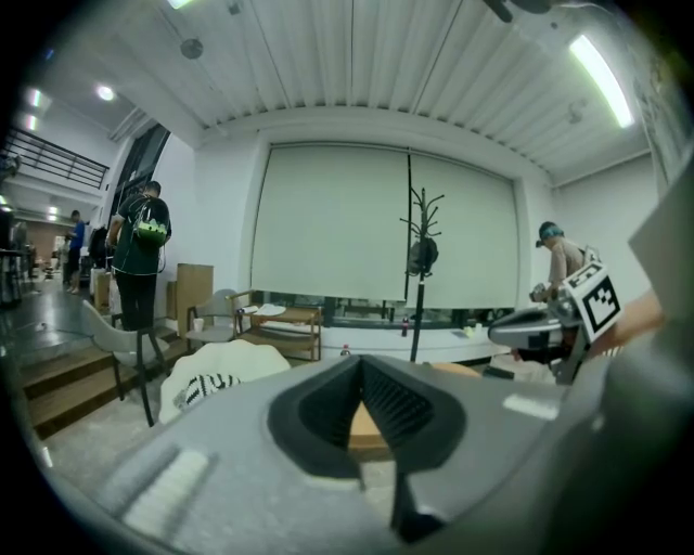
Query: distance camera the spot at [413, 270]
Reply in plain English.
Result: Measured from the camera, the spot at [413, 270] is 1.30 metres away.
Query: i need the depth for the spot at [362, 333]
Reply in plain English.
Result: The spot at [362, 333] appears at a camera distance of 1.70 metres.
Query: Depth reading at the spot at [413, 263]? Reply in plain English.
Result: The distance between the lens and the spot at [413, 263] is 1.29 metres.
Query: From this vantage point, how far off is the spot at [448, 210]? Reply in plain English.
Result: The distance between the lens and the spot at [448, 210] is 1.72 metres.
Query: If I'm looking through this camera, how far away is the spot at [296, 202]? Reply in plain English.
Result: From the look of it, the spot at [296, 202] is 1.68 metres from the camera.
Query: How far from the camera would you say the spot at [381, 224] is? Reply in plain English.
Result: Seen from the camera, the spot at [381, 224] lies at a depth of 1.70 metres.
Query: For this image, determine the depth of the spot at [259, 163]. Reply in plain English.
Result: From the look of it, the spot at [259, 163] is 1.54 metres from the camera.
